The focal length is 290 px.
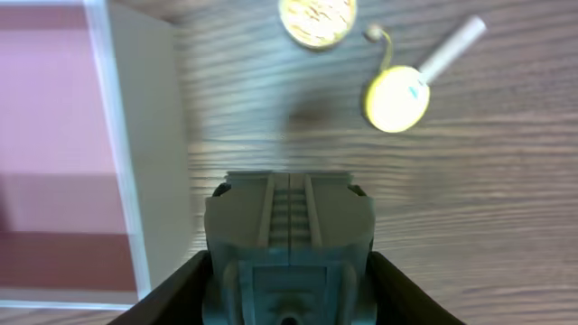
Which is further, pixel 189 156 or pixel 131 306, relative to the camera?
pixel 189 156

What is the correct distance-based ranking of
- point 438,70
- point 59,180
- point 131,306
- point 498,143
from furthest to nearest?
point 59,180 > point 498,143 > point 438,70 > point 131,306

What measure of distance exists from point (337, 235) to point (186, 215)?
8.36 inches

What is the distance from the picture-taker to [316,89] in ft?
0.75

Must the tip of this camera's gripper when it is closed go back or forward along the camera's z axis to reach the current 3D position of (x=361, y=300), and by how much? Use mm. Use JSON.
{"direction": "back", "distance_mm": 20}

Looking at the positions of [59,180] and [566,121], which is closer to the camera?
[566,121]

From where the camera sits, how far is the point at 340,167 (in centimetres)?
24.5

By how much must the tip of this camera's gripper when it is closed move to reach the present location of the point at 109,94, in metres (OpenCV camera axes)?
(-0.100, -0.073, 0.070)

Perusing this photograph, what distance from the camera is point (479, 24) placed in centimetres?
19.9

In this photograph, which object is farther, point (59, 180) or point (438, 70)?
point (59, 180)

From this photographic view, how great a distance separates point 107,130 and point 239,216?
222mm

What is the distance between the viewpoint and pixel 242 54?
0.22 meters

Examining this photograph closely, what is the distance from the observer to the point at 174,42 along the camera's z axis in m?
0.22

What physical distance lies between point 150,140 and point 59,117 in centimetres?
11.4

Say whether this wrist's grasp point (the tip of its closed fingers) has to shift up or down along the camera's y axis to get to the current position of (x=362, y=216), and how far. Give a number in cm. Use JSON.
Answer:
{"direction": "up", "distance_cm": 2.0}

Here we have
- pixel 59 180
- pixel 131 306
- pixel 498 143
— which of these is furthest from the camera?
pixel 59 180

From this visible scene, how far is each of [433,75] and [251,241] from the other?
19.9cm

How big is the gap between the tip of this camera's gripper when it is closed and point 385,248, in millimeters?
198

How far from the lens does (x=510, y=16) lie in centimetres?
20.5

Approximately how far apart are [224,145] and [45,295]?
165mm

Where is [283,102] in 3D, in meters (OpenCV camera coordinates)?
(-0.003, -0.047, 0.232)

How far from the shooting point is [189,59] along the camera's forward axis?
0.23 meters

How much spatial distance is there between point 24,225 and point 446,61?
395mm

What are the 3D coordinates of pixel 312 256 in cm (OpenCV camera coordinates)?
(0.6, 2.2, 6.8)

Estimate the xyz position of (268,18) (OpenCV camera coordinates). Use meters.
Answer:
(-0.013, -0.105, 0.215)

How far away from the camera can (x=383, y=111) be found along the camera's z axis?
0.21m

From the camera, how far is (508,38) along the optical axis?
21.0 centimetres
